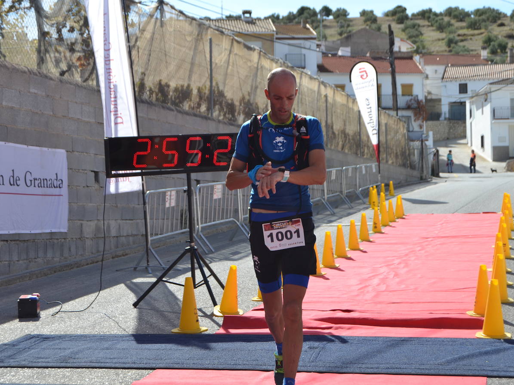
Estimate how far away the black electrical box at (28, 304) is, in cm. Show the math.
Edge pixels: (28, 294), (28, 318)
True size ≈ 26.3 cm
Size in the image = 318 − 294 = 24 px
Focal length ≈ 640 px
Depth = focal length × true size / size in the image = 640 × 26.3 / 24 = 701.3 cm
